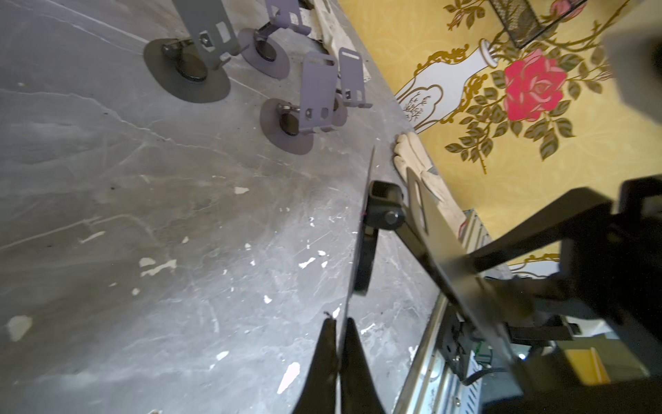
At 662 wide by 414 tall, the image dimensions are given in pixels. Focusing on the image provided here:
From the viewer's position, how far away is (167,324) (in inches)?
7.08

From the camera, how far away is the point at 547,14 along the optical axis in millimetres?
441

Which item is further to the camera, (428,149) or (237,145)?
(428,149)

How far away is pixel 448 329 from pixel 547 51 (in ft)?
1.767

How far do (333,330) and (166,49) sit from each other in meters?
0.318

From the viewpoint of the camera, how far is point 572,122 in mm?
478

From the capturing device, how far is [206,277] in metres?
0.207

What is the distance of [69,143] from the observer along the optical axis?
182mm

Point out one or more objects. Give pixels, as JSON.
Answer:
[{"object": "hinge", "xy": [385, 205]}, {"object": "back plate", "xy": [441, 244]}]

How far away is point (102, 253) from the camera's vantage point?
17.2cm

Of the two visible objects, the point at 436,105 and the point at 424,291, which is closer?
the point at 424,291

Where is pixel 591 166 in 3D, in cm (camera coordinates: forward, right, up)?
(48.6, 54.8, 6.8)

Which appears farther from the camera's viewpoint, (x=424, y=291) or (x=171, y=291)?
(x=424, y=291)

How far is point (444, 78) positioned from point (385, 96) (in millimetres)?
155

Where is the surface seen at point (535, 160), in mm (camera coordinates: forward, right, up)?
(535, 471, 86)

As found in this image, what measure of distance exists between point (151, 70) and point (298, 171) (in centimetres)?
18.5

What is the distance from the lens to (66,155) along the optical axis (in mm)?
179

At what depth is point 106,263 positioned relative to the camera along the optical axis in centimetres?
17.1
